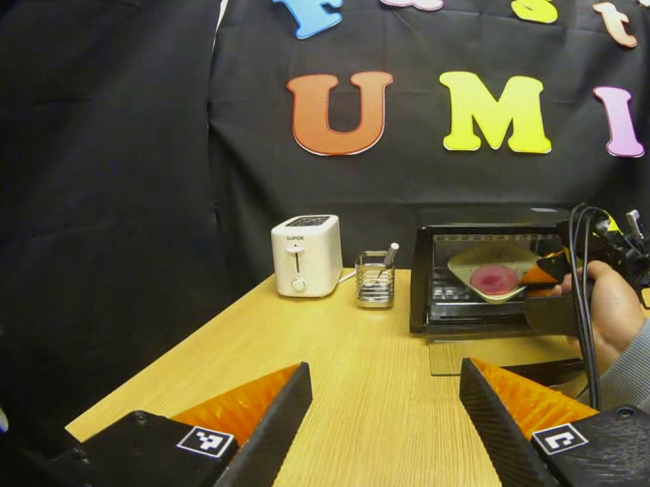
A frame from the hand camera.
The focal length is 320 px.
### Find the distance between the worktop located at (371, 425) and the camera. Measure in cm. Leave out the unit.
25.8

### Depth to the spot at (607, 344), please. Measure in cm. Leave out the unit.
15.9

### Any idea how far the worktop located at (371, 425) is from the oven located at (423, 281) in cm? Leave out the unit.
23.4

### How far is it from the spot at (172, 79) over to the spot at (607, 344) in cm? Leave out the unit.
105.4

### Depth estimate for the oven located at (423, 281), please. Measure in cm. Leave out the unit.
41.1

